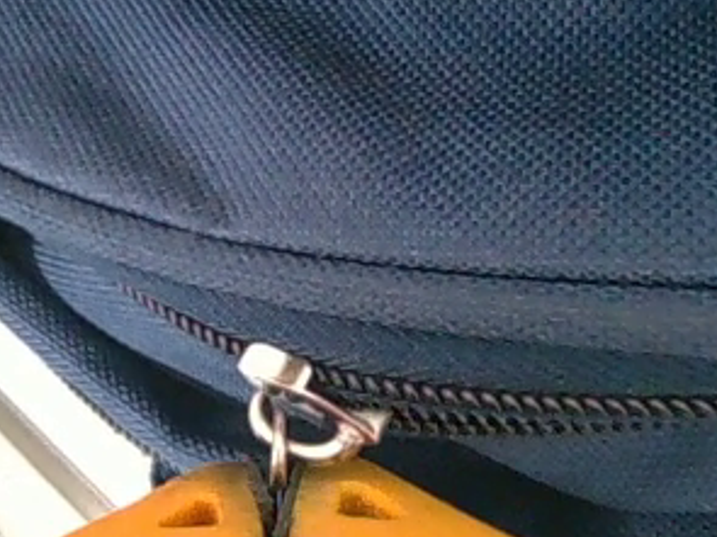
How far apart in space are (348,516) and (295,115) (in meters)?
0.04

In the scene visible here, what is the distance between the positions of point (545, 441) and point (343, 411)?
0.02 m

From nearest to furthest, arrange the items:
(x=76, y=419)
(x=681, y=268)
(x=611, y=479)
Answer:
(x=681, y=268)
(x=611, y=479)
(x=76, y=419)

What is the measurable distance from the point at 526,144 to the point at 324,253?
0.02 metres

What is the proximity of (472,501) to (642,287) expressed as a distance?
0.03 metres

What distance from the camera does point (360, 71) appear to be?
7.5cm

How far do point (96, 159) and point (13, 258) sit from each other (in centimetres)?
2.4

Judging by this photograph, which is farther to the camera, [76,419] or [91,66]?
[76,419]

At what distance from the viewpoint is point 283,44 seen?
7.5cm

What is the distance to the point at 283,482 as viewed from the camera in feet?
0.28

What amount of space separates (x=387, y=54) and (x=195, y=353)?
0.116 feet

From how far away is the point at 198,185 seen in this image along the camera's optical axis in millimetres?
78

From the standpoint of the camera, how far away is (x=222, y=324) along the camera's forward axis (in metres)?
0.09

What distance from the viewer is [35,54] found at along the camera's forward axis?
82 mm

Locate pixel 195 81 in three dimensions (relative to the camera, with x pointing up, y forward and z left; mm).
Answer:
(16, 78, 14)

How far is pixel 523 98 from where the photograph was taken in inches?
2.86

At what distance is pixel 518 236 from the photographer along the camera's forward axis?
71mm

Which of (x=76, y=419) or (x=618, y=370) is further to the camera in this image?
(x=76, y=419)

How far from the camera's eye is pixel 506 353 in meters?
0.08

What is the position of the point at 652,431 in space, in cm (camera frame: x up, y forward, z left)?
(-1.4, 8.6, -2.5)

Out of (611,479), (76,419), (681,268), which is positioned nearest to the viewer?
(681,268)

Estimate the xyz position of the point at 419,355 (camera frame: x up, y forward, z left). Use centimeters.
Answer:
(-0.7, 8.4, -0.5)

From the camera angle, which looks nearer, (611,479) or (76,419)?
(611,479)
